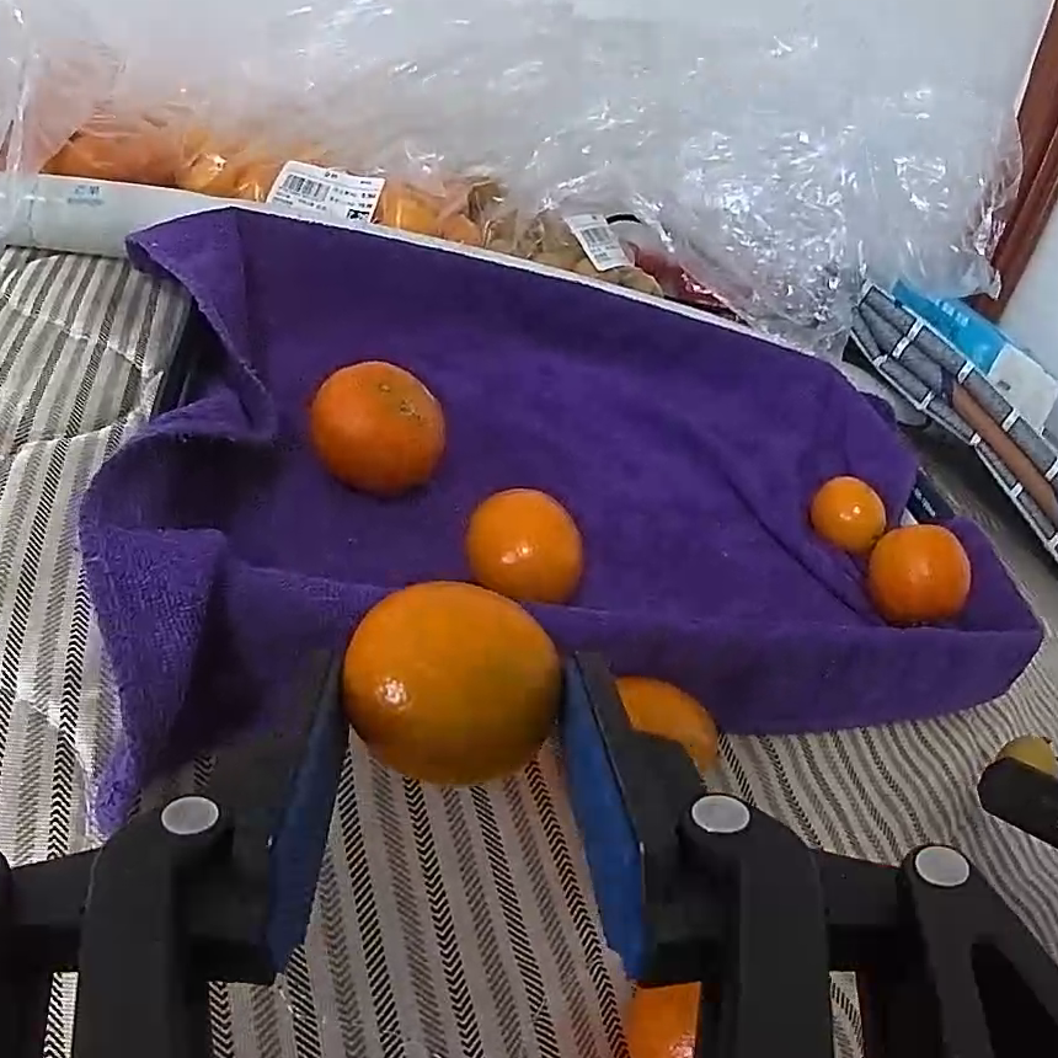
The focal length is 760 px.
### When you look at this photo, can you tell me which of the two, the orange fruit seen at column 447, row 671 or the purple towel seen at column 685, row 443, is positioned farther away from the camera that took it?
The purple towel

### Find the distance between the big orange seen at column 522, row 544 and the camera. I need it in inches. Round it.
~8 inches

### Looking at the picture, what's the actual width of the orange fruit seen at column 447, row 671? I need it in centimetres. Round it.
~3 centimetres

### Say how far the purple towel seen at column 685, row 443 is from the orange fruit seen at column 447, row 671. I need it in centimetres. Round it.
~23 centimetres

